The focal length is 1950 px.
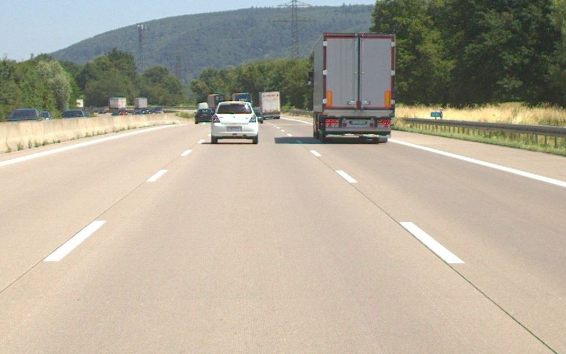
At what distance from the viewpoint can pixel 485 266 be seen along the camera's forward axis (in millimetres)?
17592

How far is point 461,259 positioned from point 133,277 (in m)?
3.38

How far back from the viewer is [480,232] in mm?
22011

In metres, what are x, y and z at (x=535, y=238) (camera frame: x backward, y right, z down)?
(-21.01, 2.72, 0.65)

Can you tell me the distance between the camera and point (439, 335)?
495 inches

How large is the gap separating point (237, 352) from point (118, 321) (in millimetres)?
1749

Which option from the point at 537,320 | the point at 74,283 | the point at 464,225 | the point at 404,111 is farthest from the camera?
the point at 404,111

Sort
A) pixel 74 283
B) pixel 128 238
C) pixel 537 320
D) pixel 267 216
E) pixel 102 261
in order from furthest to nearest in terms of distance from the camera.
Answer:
pixel 267 216 > pixel 128 238 > pixel 102 261 > pixel 74 283 > pixel 537 320

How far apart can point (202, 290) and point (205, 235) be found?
5.99 meters

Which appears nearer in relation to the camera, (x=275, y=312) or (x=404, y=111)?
(x=275, y=312)

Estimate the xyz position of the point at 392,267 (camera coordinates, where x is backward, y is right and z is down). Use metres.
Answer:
(-17.54, 0.99, 0.81)

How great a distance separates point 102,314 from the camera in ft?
44.6

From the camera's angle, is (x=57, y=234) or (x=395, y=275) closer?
(x=395, y=275)

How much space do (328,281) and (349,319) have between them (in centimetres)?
270

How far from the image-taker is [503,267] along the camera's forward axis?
17.5 metres

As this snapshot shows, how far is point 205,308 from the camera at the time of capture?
14.1m

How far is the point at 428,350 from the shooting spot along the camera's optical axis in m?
11.7

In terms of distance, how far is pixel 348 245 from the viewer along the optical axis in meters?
19.9

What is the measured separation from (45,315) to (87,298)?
3.35 feet

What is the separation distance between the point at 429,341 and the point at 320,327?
965 millimetres

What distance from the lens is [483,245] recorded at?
2005 centimetres

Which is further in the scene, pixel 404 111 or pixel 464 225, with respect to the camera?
pixel 404 111

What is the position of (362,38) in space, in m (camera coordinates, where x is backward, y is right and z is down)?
(-68.78, 2.80, -4.88)
